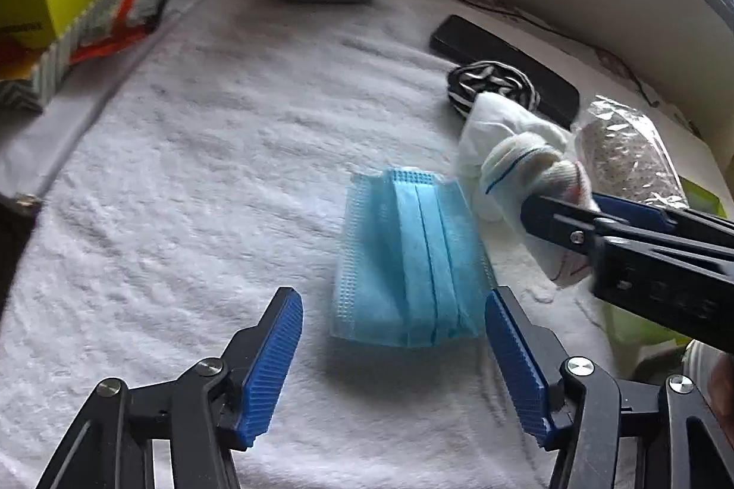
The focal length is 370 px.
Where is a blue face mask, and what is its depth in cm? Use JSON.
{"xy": [414, 279], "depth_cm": 15.3}
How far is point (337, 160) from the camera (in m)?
0.217
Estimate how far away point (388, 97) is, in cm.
25.6
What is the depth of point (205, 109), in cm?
20.6
